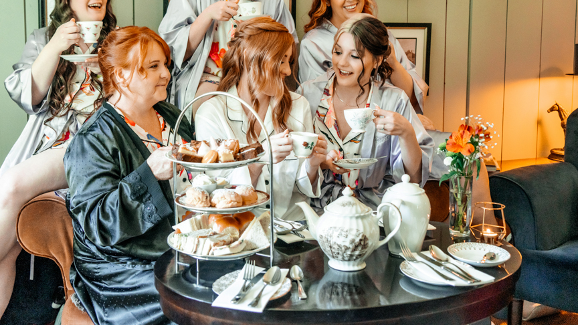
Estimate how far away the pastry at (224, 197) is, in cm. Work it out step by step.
Opposite edges: (210, 199), (242, 199)
True size across the view ≈ 7.7 cm
Size in pixels = 242 - 210 = 32 px
Focal length ≈ 530 px
Distance from the camera = focal length · true size / size in pixels = 530 · 7.7 / 32 = 127.5 cm
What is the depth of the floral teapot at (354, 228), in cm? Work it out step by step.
Opposite edges: (295, 204), (400, 223)
True size across the view ≈ 26.9 cm
Size in pixels = √((400 - 295)² + (223 - 204)²) = 107 px
Distance from the camera = focal length · true size / size in pixels = 530 · 26.9 / 107 = 133.2 cm
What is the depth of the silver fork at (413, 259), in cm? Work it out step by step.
Opposite edges: (399, 242), (451, 281)
True size across the view ≈ 17.3 cm
Size in pixels = √((451 - 399)² + (281 - 242)²) = 65 px
Distance from the camera = focal length · true size / size in pixels = 530 · 17.3 / 65 = 141.1 cm
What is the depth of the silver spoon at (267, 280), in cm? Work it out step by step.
Opposite edges: (279, 267), (250, 305)
True size across the view ≈ 11.7 cm
Size in pixels = √((279 - 250)² + (305 - 267)²) = 48 px
Distance from the camera = focal length · true size / size in pixels = 530 · 11.7 / 48 = 129.2 cm
